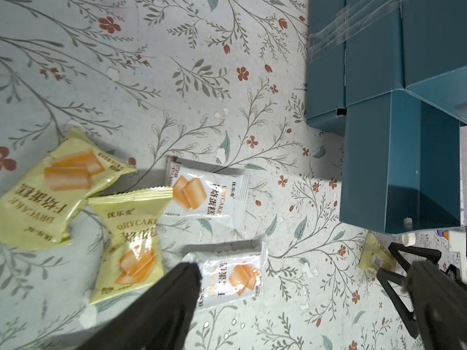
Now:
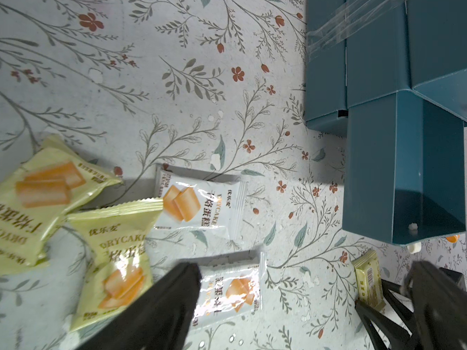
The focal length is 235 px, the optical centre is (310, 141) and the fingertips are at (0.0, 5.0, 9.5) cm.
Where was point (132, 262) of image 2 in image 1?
[145, 243]
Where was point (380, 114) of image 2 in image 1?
[376, 113]
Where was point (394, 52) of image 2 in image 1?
[390, 53]
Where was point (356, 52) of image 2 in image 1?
[355, 54]
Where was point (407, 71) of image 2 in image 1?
[401, 72]
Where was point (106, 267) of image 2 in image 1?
[122, 248]
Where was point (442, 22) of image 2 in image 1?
[433, 26]
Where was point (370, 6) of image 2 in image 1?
[368, 10]
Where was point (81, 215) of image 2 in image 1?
[100, 199]
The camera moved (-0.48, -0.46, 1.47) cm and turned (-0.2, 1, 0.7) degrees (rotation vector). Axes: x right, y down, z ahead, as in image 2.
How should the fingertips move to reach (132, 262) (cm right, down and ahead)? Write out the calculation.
Match in image 1: (145, 243)
Lens distortion: small
Corrected for the turn = (145, 243) rotated by (0.2, -1, -0.7) degrees = (140, 245)
Parallax in y = 245 - 262 = -17 px
Pixels from centre = 245 - 141 = 104 px
Depth = (focal length * move down - pixels from centre * move ahead) / parallax = (235 * (-0.46) - 104 * 1.47) / (-17) = (-108.1 - 152.88) / (-17) = -260.98 / (-17) = 15.4 cm
Right of the camera: about -11.7 cm
Down from the camera: about 7.4 cm
Offset = (right, down, depth) - fingertips = (-11.7, 7.4, 15.4) - (0.0, 5.0, 9.5) = (-11.7, 2.4, 5.9) cm
Between the fingers? no
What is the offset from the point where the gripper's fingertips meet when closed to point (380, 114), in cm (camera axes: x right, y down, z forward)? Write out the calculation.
Match in image 1: (376, 113)
Lens distortion: small
Corrected for the turn = (376, 113) rotated by (0.2, -1, -0.7) degrees = (371, 112)
Parallax in x = 371 - 380 = -9 px, too small to triangulate
Estimated depth: about 22.7 cm
Right of the camera = (x - centre x) * depth / focal length = (380 - 310) * 22.7 / 235 = 6.8 cm
Down from the camera = (y - centre y) * depth / focal length = (114 - 141) * 22.7 / 235 = -2.6 cm
Offset = (right, down, depth) - fingertips = (6.8, -2.6, 22.7) - (0.0, 5.0, 9.5) = (6.8, -7.6, 13.2) cm
Between the fingers? no
